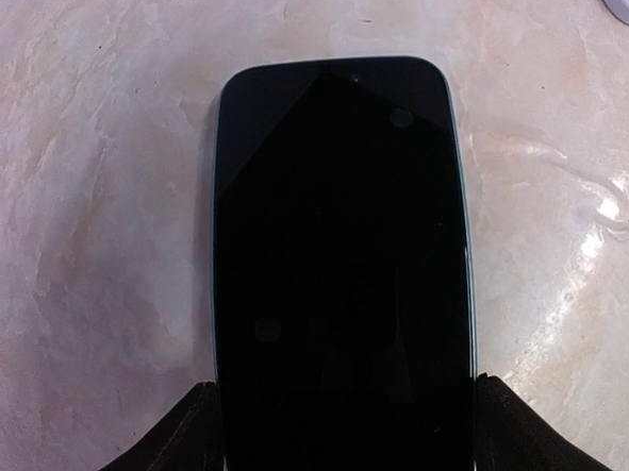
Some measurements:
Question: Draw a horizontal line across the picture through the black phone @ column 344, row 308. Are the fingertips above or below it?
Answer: below

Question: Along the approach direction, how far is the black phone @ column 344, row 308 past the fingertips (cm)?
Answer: 1.1

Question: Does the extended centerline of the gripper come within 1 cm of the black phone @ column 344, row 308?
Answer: no

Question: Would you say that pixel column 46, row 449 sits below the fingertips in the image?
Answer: yes

